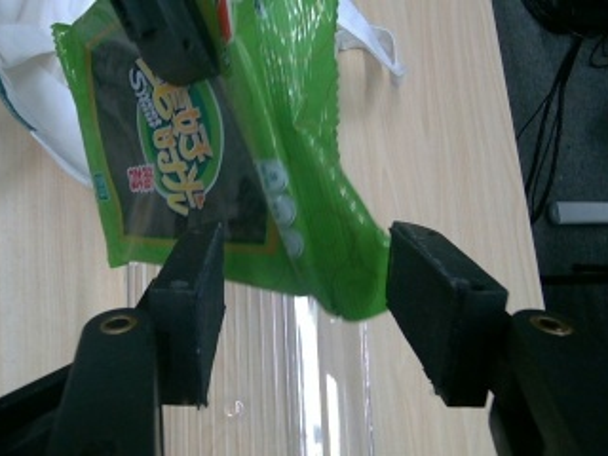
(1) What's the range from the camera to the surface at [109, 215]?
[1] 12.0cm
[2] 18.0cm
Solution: 2
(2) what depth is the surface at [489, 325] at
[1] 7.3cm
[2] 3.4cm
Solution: 1
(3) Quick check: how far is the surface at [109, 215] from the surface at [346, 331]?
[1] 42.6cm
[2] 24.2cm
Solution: 2
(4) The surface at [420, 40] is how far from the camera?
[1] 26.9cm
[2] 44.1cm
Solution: 2
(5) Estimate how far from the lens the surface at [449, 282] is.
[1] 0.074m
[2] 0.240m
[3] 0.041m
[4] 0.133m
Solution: 1
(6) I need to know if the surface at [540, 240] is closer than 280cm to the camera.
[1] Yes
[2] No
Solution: 1
